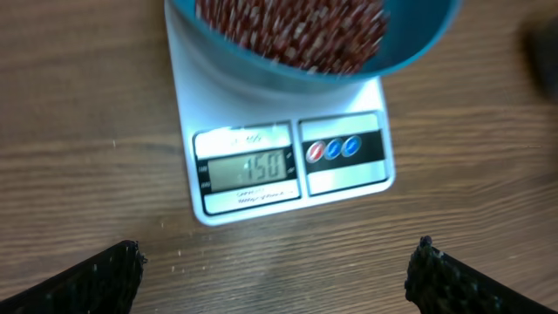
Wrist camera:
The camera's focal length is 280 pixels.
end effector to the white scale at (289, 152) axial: 4.4 in
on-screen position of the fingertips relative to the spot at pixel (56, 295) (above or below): above
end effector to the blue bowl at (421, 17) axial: 4.4 in
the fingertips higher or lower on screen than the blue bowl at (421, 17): lower
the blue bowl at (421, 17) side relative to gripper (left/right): right
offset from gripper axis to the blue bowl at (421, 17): 3.3 in to the right, 2.9 in up
